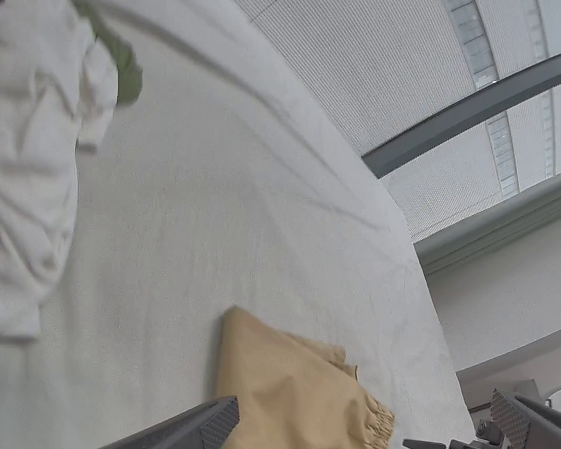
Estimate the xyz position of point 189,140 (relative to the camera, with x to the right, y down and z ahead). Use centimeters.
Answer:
(-12.1, -10.9, 35.5)

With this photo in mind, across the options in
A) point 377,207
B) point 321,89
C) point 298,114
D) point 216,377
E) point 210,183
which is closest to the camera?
point 216,377

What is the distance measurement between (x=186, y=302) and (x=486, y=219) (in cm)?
179.1

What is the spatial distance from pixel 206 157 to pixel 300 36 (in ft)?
3.043

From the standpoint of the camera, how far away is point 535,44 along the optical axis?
2.652ft

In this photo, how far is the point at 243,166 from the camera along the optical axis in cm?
42.2

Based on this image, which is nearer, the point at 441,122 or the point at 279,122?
the point at 279,122

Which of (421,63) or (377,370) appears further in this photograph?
(421,63)

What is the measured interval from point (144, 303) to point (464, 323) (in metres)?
1.929

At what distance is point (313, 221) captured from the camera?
51.0cm

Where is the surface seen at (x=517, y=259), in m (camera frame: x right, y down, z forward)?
(1.619, 0.199, 1.377)

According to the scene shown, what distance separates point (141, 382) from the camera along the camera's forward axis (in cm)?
18.1

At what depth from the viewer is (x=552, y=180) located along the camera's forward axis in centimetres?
115.3

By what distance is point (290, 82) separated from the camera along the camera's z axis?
32.43 inches

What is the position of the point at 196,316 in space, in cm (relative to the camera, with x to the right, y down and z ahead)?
(-8.2, 8.3, 24.7)

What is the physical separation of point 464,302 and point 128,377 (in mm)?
1981

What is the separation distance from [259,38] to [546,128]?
5.047ft

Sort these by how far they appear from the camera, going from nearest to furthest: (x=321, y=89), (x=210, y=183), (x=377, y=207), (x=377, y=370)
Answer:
1. (x=210, y=183)
2. (x=377, y=370)
3. (x=377, y=207)
4. (x=321, y=89)

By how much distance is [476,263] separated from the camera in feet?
5.223

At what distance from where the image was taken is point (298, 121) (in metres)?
0.709

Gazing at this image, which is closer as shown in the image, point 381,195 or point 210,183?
point 210,183

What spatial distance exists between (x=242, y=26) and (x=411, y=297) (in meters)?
1.018

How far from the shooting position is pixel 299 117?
73.2 cm
